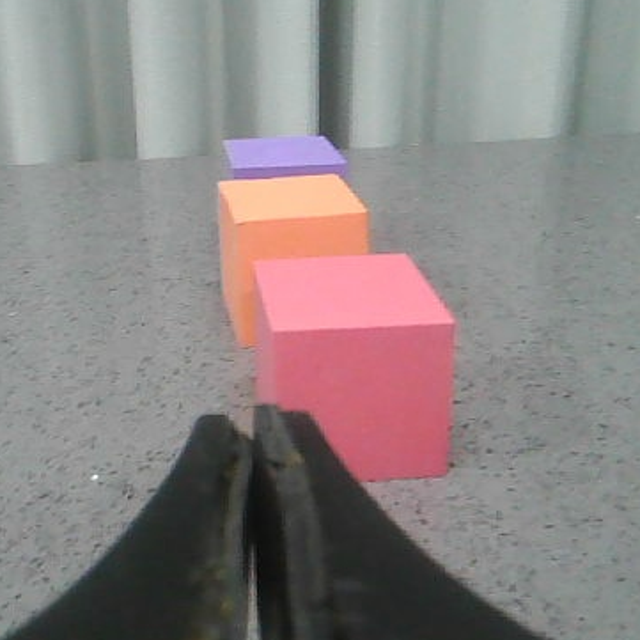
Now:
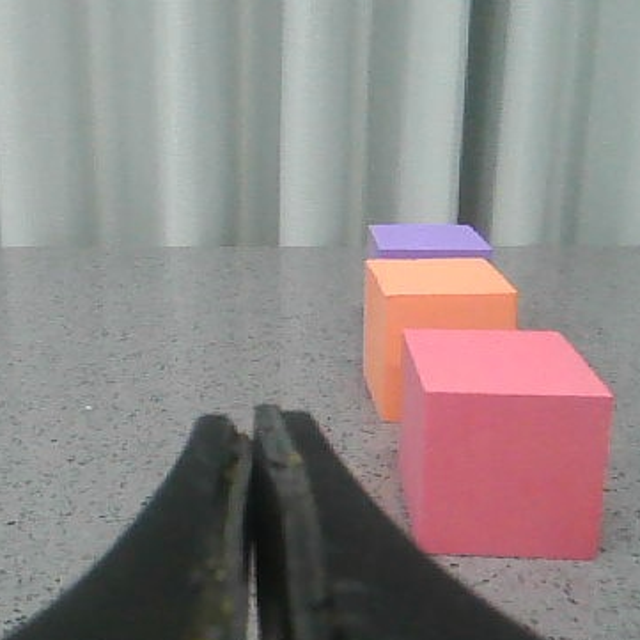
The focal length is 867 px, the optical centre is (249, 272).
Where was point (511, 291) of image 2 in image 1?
[362, 210]
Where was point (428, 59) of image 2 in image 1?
out of view
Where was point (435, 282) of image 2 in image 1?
[288, 203]
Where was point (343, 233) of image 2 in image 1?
[203, 141]
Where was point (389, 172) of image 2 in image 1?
[246, 76]
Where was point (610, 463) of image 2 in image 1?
[461, 374]
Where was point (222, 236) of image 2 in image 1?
[76, 150]
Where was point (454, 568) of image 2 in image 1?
hidden
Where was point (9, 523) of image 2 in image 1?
out of view
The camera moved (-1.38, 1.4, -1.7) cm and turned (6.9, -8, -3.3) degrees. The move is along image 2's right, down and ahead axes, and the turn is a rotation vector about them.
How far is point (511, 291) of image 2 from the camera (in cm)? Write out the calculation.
In image 1: (362, 210)
Lens distortion: small
Corrected for the turn = (362, 210) rotated by (-6.9, 8, 3.3) degrees = (489, 325)
Disparity in y = 325 − 291 = 34 px
Pixels from centre = 325 − 272 = 53 px
Depth = (focal length × move down − pixels from centre × move ahead) ÷ disparity = (867 × 1.4 − 53 × (-1.7)) ÷ 34 = (1213.8 − (-90.1)) ÷ 34 = 1303.9 ÷ 34 = 38.4 cm
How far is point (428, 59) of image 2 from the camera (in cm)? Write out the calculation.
In image 1: out of view, so can't triangulate
Depth by eye ≈ 69.0 cm
